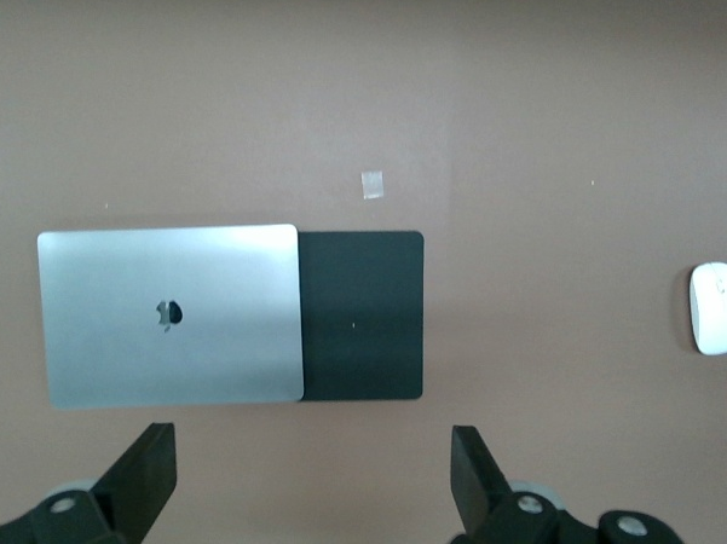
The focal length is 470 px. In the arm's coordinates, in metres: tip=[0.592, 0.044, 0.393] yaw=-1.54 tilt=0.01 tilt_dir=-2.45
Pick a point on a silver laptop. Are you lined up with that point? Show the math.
Silver laptop: at (177, 314)
Going straight down, the gripper lands at: (333, 279)
Offset right in the picture ≈ -0.183 m
Offset up in the picture ≈ -0.036 m
Picture right, in the arm's axes = (cos(yaw), sin(yaw)) = (cos(-1.54), sin(-1.54)) = (0.031, -1.000)
Picture up, in the arm's axes = (-sin(yaw), cos(yaw)) = (1.000, 0.031)
Move = offset right × picture right + offset up × picture up = -0.183 × (0.031, -1.000) + (-0.036) × (1.000, 0.031) = (-0.042, 0.182) m
Target = tip + move = (0.592, 0.044) + (-0.042, 0.182) = (0.550, 0.226) m
Length of the move = √((-0.042)² + 0.182²) = 0.187 m
Lined up (within 0.02 m)? 0.187 ≥ 0.02, so no
